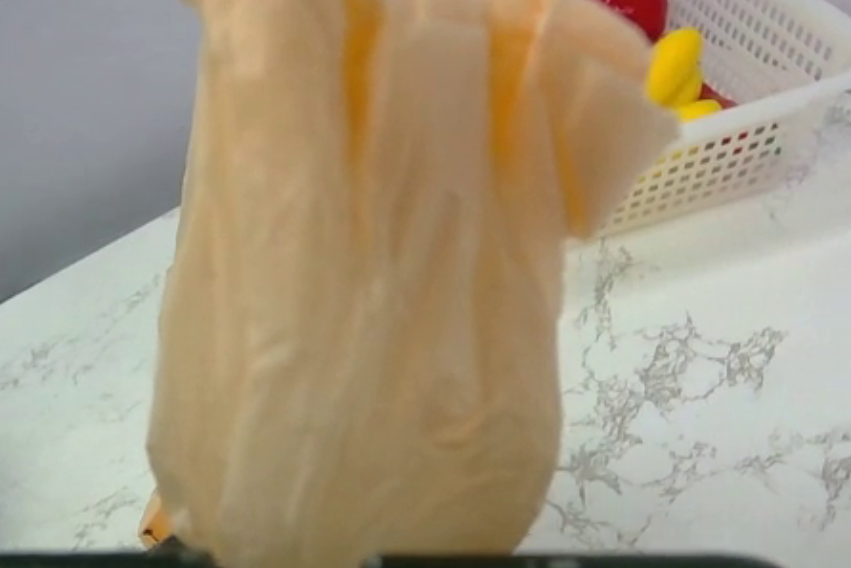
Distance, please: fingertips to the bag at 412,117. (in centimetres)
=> Estimated at 8.4 cm.
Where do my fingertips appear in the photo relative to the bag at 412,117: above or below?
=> The fingertips appear below the bag at 412,117 in the photo.
